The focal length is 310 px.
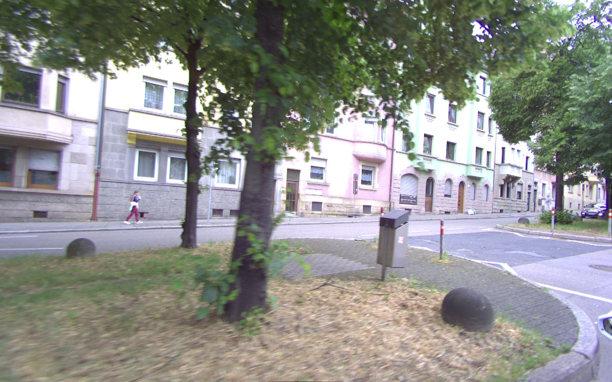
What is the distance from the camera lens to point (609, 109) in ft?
42.7

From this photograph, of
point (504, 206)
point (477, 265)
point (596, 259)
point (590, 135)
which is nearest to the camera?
point (477, 265)

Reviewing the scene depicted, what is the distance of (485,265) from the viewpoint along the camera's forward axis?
257 inches

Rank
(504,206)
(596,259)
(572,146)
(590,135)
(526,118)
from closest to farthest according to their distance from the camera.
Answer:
(596,259), (590,135), (572,146), (526,118), (504,206)

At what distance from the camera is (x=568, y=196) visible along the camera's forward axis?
4485cm

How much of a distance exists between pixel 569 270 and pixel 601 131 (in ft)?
34.0

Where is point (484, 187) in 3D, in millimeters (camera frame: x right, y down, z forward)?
(17488, -606, 31240)

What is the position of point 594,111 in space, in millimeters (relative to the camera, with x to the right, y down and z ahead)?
(12799, -3524, 14051)

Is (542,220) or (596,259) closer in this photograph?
(596,259)

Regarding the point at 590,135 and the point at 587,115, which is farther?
the point at 587,115

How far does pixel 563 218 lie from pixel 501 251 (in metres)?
11.5

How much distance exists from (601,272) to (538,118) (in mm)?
12222

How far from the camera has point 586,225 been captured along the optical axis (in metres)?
14.8

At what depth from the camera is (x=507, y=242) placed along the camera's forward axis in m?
9.80

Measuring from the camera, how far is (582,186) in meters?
49.4

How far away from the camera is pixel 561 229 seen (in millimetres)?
12511

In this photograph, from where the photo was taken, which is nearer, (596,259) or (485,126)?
(596,259)

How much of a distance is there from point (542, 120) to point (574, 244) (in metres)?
9.29

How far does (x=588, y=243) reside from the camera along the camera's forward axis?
9.99 metres

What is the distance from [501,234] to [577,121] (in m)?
5.68

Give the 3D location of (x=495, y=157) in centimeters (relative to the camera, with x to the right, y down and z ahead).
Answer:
(1903, -348, 3197)

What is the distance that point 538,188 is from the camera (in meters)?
38.5

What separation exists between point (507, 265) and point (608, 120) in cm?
1143
